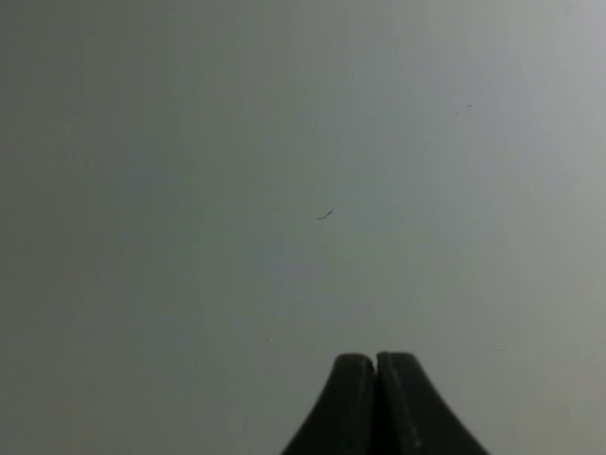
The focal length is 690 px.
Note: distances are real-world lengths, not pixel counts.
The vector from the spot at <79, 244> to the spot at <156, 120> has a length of 17.5 cm.
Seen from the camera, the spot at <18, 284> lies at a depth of 86.5 cm.
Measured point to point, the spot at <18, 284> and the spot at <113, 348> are 13.8 cm apart.
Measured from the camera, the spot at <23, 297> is 86.4 cm away.
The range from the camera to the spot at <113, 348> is 85.3 cm.
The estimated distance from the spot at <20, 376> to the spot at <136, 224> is 23.5 cm.
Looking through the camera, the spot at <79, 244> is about 85.5 cm away.
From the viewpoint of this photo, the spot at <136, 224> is 84.4 cm away.
